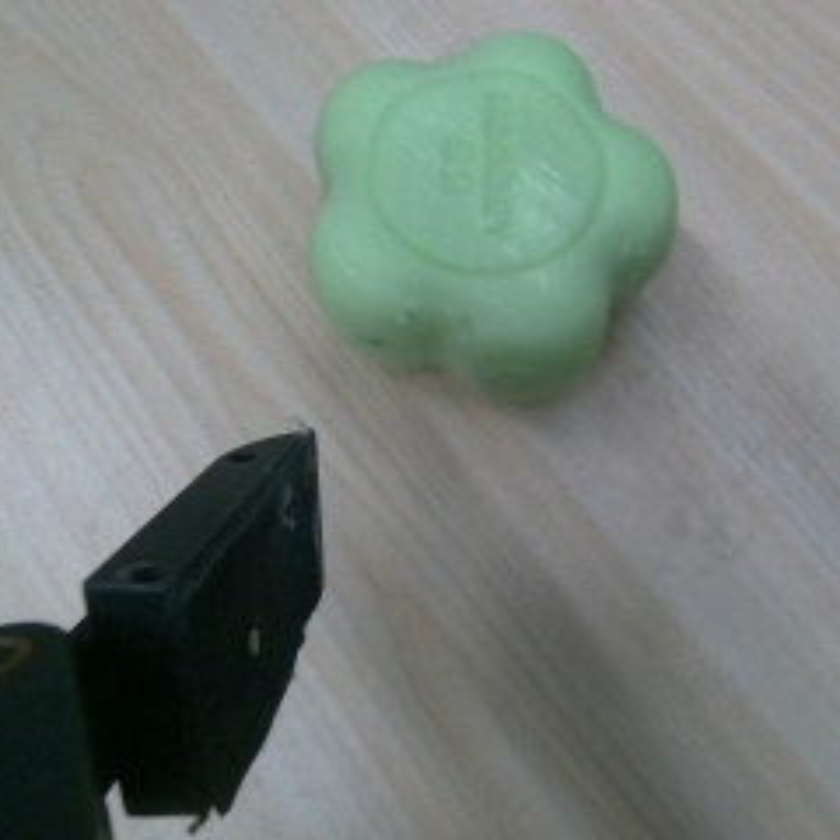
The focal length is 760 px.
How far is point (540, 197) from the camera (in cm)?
12.2
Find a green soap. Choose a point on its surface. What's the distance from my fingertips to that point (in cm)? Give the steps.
Where the fingertips would meet: pixel (579, 478), depth: about 11.2 cm
Green soap: pixel (498, 215), depth: about 12.0 cm
Ahead = object depth - fingertip depth = 12.0 - 11.2 = 0.8 cm
Right of the fingertips: about -1.2 cm
Down from the fingertips: about -4.1 cm
Total distance = sqrt(ahead^2 + right^2 + down^2) = sqrt(0.8^2 + (-1.2)^2 + (-4.1)^2) = 4.3 cm
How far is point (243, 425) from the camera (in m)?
0.146
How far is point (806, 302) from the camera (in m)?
0.159
